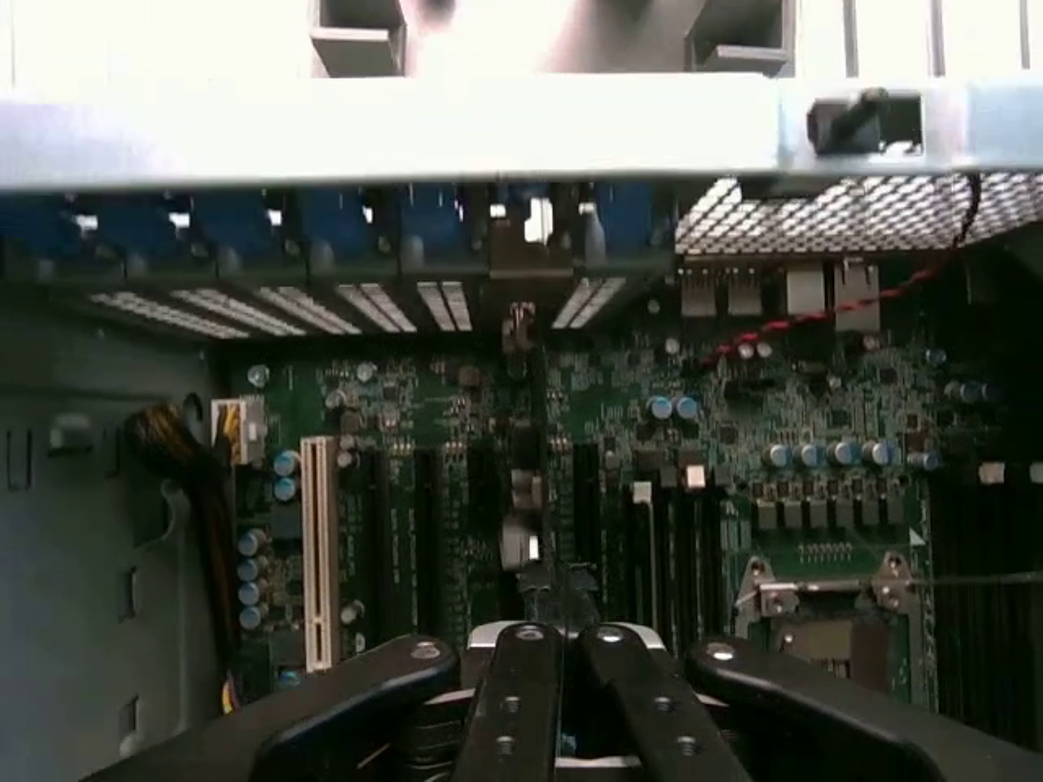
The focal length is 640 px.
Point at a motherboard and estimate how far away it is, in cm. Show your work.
Pixel: (704, 487)
Opposite edges: (237, 484), (926, 492)
Size in the image = √((926 - 237)² + (492 - 484)²) = 689 px
Real size ≈ 27.3 cm
Depth = focal length × real size / size in the image = 640 × 27.3 / 689 = 25.4 cm
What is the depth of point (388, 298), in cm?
17.2
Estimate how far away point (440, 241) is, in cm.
13.8
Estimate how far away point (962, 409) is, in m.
0.258
